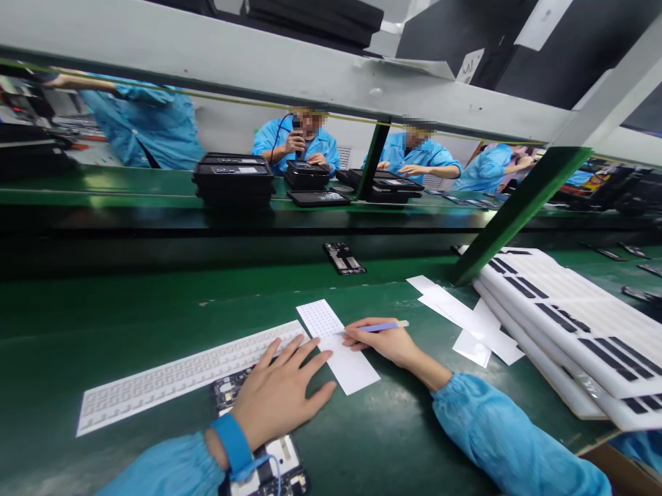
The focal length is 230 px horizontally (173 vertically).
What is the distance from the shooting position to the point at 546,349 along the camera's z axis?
1.267 ft

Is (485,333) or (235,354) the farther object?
(485,333)

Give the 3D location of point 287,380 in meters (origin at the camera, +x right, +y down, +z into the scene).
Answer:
(-0.056, 0.226, 0.296)

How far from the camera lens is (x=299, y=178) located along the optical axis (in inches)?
41.10

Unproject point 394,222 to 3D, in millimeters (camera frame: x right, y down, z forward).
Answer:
(362, -188, 1292)

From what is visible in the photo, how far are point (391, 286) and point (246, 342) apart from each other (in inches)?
13.15

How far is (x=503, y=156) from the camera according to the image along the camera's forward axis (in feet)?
5.444

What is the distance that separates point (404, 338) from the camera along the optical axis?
0.348 metres

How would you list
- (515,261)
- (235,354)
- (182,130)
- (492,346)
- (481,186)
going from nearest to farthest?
1. (235,354)
2. (492,346)
3. (515,261)
4. (182,130)
5. (481,186)

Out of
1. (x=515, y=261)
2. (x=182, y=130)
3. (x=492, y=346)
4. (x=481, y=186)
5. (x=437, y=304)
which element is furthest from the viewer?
(x=481, y=186)

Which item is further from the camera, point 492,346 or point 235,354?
point 492,346

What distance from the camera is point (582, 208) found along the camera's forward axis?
5.284ft

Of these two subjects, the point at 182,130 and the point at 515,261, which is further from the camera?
the point at 182,130

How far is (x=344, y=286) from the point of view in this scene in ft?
1.741

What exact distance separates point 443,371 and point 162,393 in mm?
373

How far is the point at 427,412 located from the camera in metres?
0.314

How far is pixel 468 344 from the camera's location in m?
0.414

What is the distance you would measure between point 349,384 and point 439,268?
0.451 m

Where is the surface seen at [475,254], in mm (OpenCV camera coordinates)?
(316, 20, 490)

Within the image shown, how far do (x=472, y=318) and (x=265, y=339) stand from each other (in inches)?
16.68

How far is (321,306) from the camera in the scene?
45.1 centimetres

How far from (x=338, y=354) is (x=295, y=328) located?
0.308ft

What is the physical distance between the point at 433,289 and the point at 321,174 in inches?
31.89
